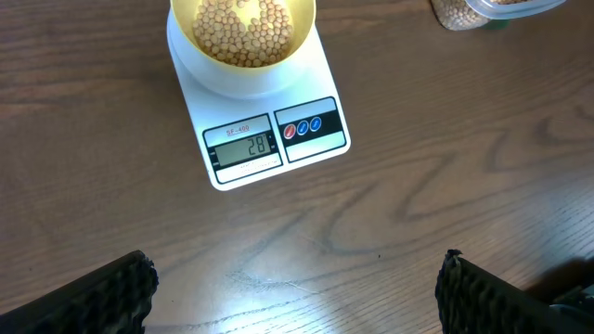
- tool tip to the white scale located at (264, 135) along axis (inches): 9
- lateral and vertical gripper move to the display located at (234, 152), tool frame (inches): left by 3 and down by 2
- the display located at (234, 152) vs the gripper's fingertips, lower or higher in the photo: higher
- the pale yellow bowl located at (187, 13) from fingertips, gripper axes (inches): left by 4, up by 3 and forward by 9
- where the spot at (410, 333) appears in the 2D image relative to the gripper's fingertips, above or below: below
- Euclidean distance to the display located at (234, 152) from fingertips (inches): 9
